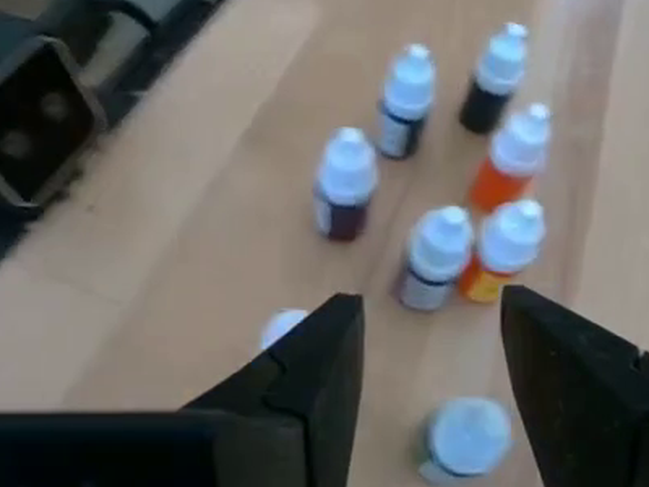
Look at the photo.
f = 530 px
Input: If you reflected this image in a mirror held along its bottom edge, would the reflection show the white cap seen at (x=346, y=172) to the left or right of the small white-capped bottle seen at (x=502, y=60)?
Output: left
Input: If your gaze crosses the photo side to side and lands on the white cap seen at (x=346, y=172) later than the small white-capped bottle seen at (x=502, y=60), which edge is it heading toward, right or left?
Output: left
